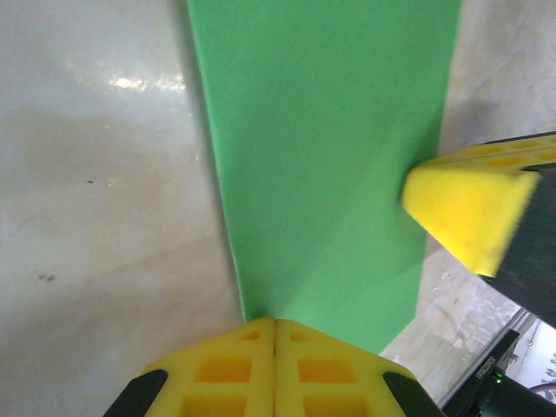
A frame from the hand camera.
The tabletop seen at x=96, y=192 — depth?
~2.3 inches

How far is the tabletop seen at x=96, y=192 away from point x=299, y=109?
~1.8 inches

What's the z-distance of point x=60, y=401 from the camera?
~2.6 inches

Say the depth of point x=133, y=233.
~2.5 inches

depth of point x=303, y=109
~3.2 inches

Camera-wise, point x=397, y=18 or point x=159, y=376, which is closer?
Point x=159, y=376

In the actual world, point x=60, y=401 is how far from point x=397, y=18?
~4.7 inches

